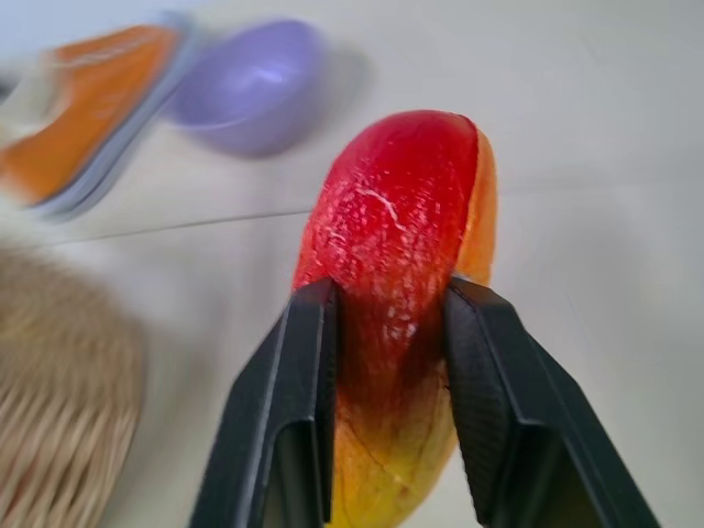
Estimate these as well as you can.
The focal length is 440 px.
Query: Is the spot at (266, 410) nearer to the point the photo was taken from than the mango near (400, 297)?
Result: Yes.
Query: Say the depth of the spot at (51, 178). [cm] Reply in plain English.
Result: The camera is separated from the spot at (51, 178) by 36.2 cm.
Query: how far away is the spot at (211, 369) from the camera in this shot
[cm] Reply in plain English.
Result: The spot at (211, 369) sits 24.5 cm from the camera.
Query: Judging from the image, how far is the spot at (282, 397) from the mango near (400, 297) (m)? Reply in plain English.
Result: Between the spot at (282, 397) and the mango near (400, 297), the distance is 0.033 m.
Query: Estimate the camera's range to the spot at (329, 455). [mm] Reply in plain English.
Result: Looking through the camera, the spot at (329, 455) is about 65 mm away.
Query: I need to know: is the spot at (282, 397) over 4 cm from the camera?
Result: Yes.
